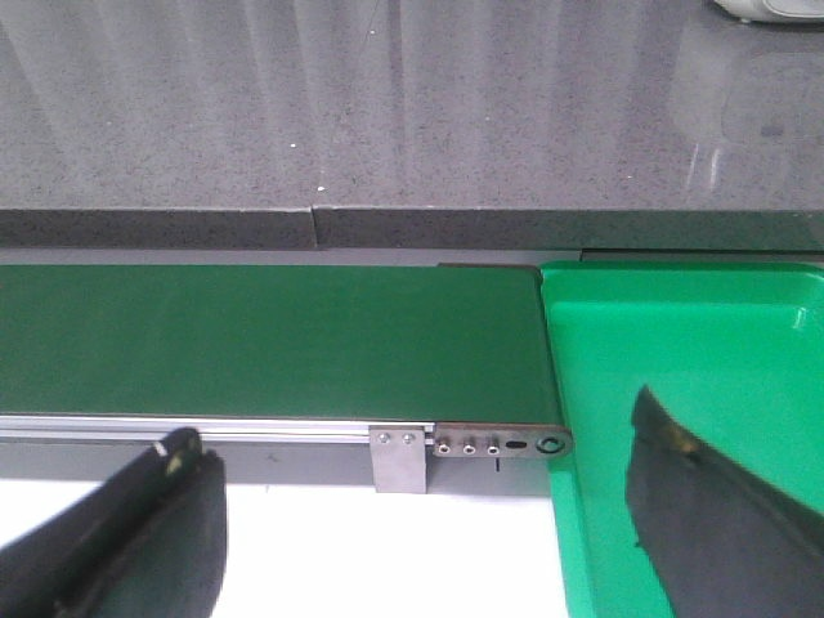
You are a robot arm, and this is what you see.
how far do the fingers have to go forward to get to the metal bracket seen at (395,447)
Round it. Tell me briefly.
0.23 metres from the fingertips.
Left or right: where is the metal bracket seen at (395,447) relative to the jaws? Answer in a sentence.
I'd say left.
